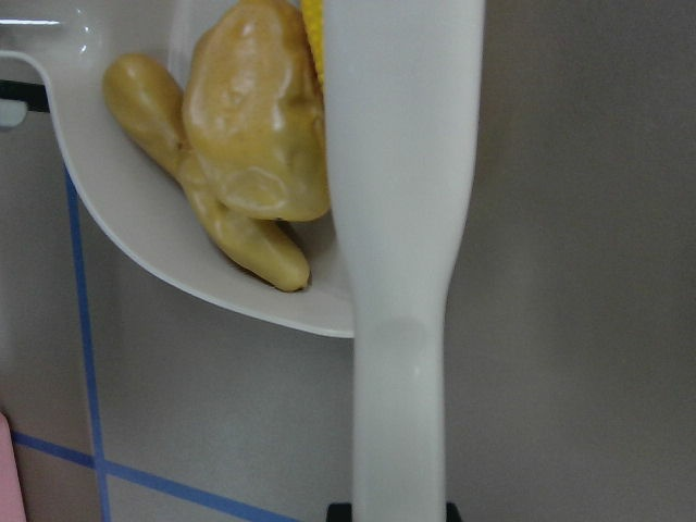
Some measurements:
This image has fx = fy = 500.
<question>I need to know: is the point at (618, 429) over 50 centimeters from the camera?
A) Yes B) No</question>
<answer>B</answer>
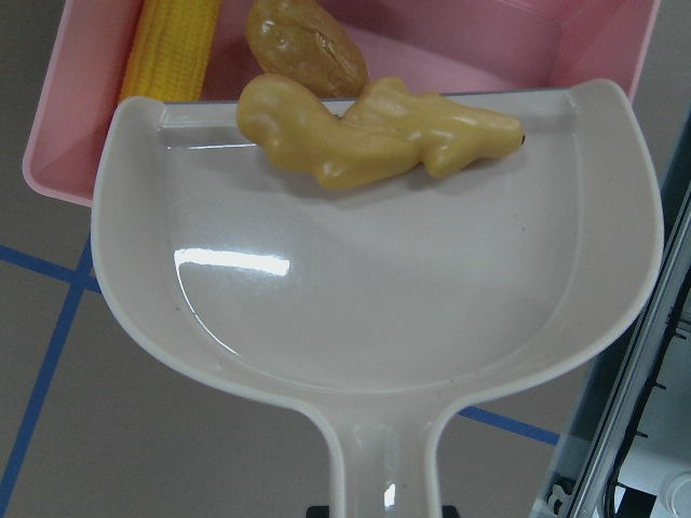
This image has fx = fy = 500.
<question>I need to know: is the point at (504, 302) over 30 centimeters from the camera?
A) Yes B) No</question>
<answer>B</answer>
